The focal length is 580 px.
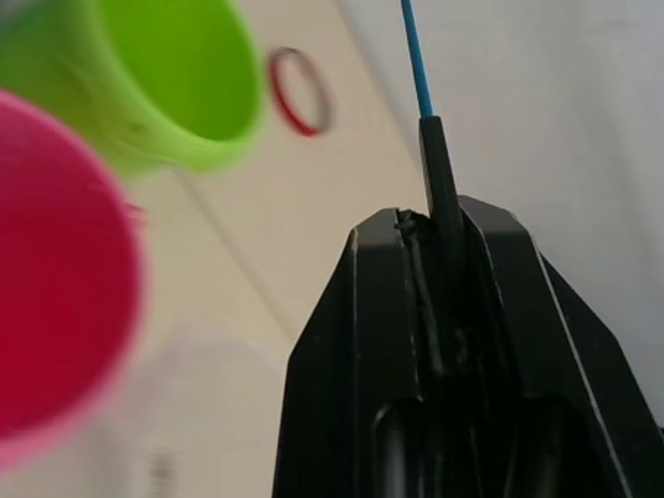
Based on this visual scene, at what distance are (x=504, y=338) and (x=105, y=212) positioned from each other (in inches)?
7.68

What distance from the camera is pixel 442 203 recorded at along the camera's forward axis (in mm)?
80

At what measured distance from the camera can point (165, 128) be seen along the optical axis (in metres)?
0.247

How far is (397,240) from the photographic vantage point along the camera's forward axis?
75 millimetres

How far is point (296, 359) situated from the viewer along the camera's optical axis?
0.065m

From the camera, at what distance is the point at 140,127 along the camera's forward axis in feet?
0.806

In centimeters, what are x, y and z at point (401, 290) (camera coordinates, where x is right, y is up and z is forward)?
(0.8, -0.5, 6.6)

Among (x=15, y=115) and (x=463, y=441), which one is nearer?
(x=463, y=441)

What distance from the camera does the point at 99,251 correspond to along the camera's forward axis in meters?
0.227

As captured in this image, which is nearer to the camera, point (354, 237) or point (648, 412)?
point (648, 412)

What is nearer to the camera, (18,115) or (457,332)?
(457,332)

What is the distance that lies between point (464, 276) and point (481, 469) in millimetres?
23

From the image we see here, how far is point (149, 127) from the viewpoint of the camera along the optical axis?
24.5 centimetres

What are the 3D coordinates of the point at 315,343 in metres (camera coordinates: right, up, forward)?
(-0.002, -0.010, 0.066)

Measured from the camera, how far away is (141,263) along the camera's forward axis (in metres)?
0.225

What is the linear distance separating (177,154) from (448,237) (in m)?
0.203
